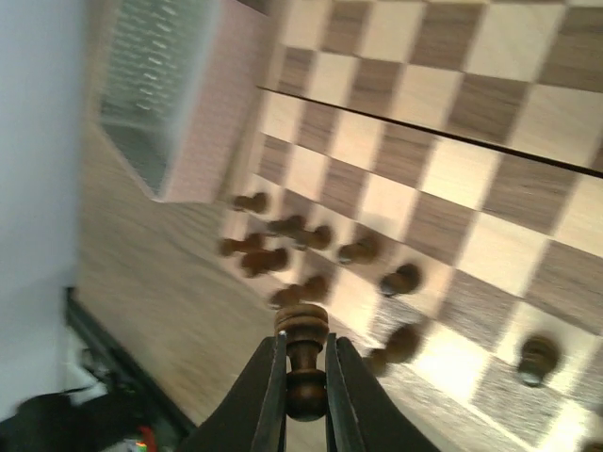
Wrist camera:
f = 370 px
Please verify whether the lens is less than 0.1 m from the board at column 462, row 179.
No

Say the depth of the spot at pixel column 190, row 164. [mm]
305 mm from the camera.

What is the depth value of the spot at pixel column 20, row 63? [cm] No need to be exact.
53 cm or so.

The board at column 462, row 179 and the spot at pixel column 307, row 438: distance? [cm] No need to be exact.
Just about 23 cm.

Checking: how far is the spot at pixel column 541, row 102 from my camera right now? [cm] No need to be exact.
The spot at pixel column 541, row 102 sits about 15 cm away.

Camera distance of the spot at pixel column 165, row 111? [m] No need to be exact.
The camera is 0.40 m from the spot at pixel column 165, row 111.

